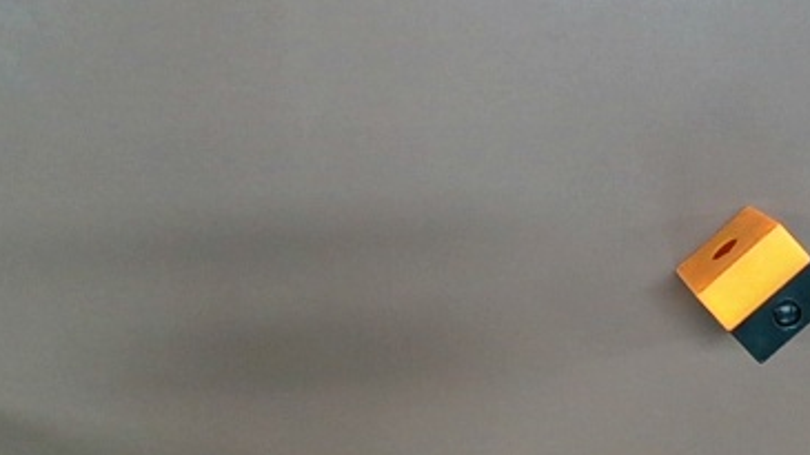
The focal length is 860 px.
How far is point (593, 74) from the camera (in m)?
0.61
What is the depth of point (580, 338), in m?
0.64
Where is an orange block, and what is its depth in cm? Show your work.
Pixel: (737, 269)
Opposite edges: (701, 303), (784, 228)
Span in the image = sqrt((784 - 701)^2 + (303 - 228)^2) = 112 px
Physical span ≈ 7.1 cm
Distance = focal length * physical span / span in the image = 860 * 7.1 / 112 = 54.5 cm
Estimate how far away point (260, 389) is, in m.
0.65
